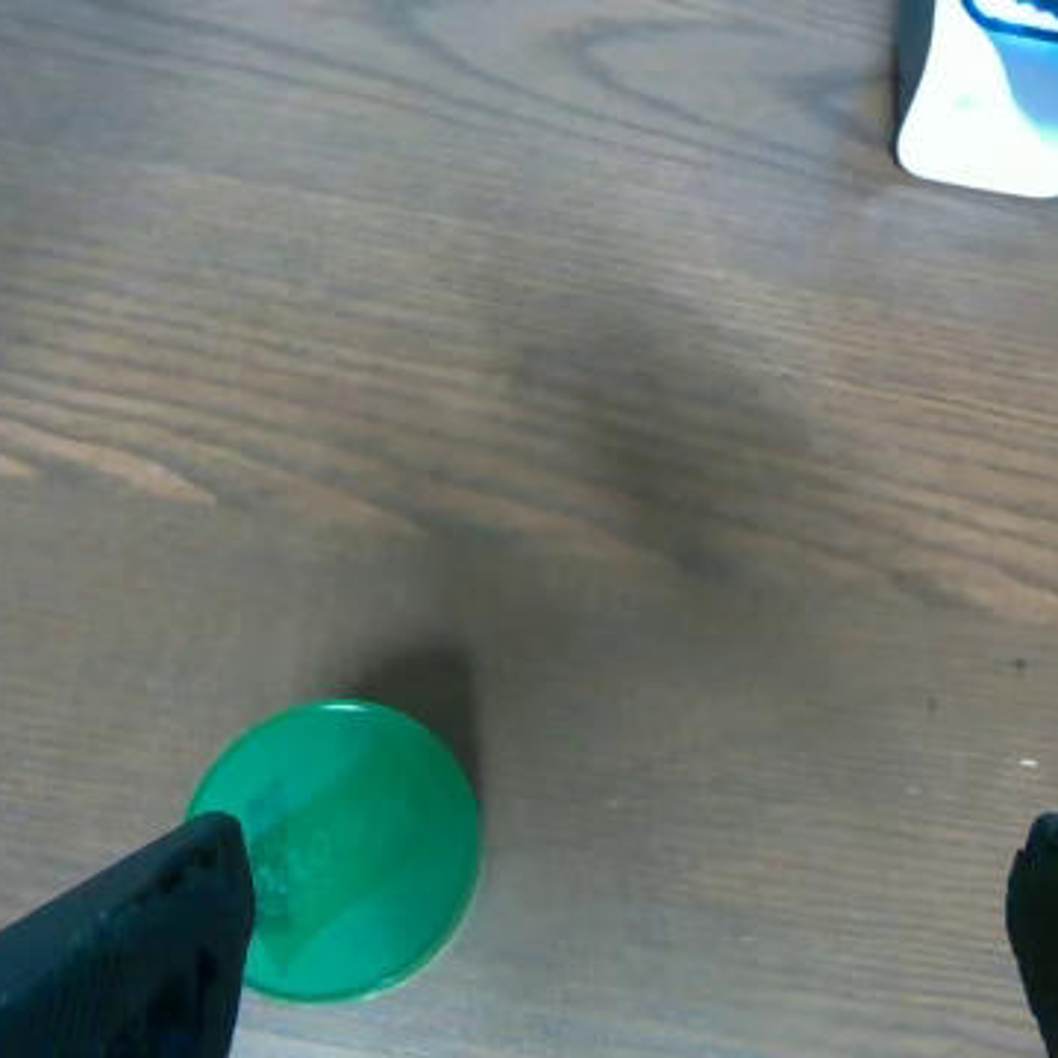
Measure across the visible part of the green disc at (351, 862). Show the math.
Actual span: about 6.3 cm
Endpoints: (297, 707), (394, 984)
Span in the image = sqrt((394 - 297)^2 + (984 - 707)^2) = 293 px
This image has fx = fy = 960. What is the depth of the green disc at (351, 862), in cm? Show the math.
Depth = focal length * actual span / span in the image = 960 * 6.3 / 293 = 20.6 cm
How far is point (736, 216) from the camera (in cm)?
40.5
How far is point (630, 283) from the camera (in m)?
0.383
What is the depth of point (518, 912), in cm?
28.6
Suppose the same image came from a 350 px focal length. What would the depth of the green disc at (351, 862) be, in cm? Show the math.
Depth = focal length * actual span / span in the image = 350 * 6.3 / 293 = 7.5 cm
